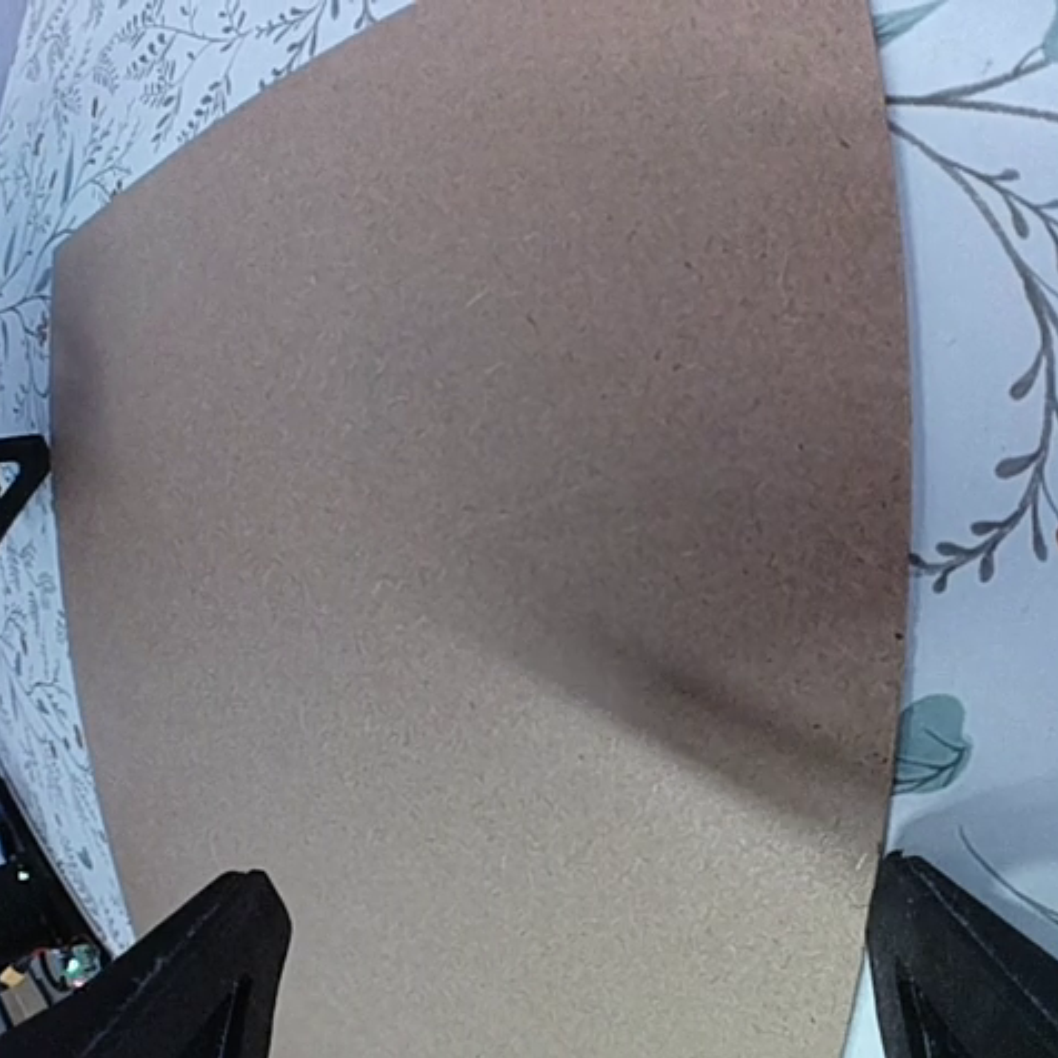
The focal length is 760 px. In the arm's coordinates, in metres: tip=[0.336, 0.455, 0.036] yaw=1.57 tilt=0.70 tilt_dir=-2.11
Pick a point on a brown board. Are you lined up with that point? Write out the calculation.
Brown board: pixel (481, 376)
Going straight down, the gripper lands at: (668, 837)
Gap right in the picture ≈ -0.034 m
Gap up in the picture ≈ 0.075 m
Picture right, in the arm's axes = (cos(yaw), sin(yaw)) = (cos(1.57), sin(1.57)) = (0.001, 1.000)
Picture up, in the arm's axes = (-sin(yaw), cos(yaw)) = (-1.000, 0.001)
Move = gap right × picture right + gap up × picture up = -0.034 × (0.001, 1.000) + 0.075 × (-1.000, 0.001) = (-0.075, -0.034) m
Goal = tip + move = (0.336, 0.455) + (-0.075, -0.034) = (0.261, 0.421) m
Length of the move = √((-0.075)² + (-0.034)²) = 0.082 m
Lined up (within 0.02 m)? 0.082 ≥ 0.02, so no
